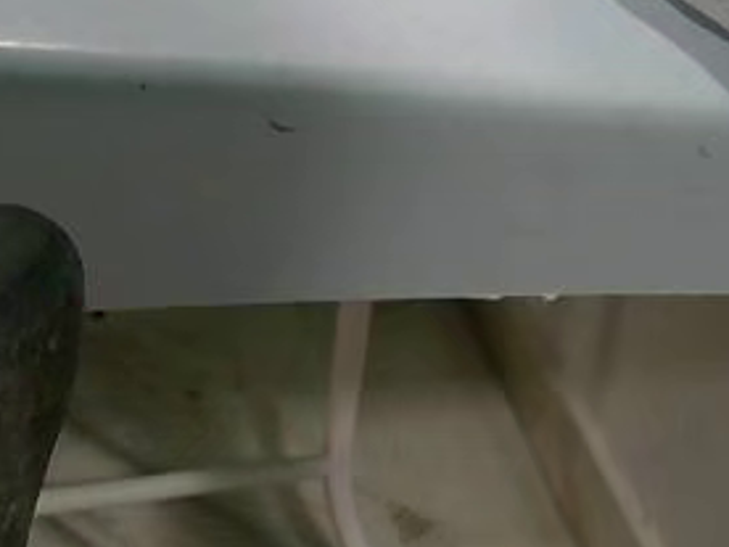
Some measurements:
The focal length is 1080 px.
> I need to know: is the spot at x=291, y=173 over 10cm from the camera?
yes
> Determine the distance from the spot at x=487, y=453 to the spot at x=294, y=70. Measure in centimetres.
93.2
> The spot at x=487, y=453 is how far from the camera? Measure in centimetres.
103.2
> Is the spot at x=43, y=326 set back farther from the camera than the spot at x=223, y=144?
no
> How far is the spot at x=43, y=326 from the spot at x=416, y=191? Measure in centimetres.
7.0
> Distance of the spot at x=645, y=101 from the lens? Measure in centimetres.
15.5
